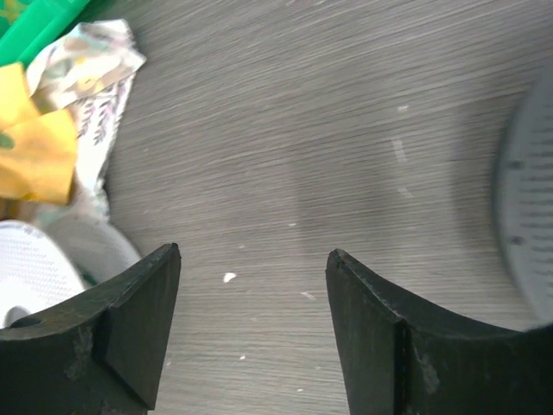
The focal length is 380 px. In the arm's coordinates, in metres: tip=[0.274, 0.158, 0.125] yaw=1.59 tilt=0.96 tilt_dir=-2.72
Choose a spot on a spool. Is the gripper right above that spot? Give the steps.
Spool: at (23, 270)
Spot straight below the gripper: (338, 236)
Error right in the picture ≈ -0.237 m
Error up in the picture ≈ -0.032 m
Picture right, in the arm's axes = (cos(yaw), sin(yaw)) = (cos(1.59), sin(1.59)) = (-0.019, 1.000)
Picture up, in the arm's axes = (-sin(yaw), cos(yaw)) = (-1.000, -0.019)
Move = error right * picture right + error up * picture up = -0.237 * (-0.019, 1.000) + (-0.032) * (-1.000, -0.019) = (0.037, -0.236) m
Goal = tip + move = (0.274, 0.158) + (0.037, -0.236) = (0.311, -0.078) m
Distance to move = sqrt(0.037^2 + (-0.236)^2) = 0.239 m
Lined up (within 0.02 m)? 0.239 >= 0.02, so no
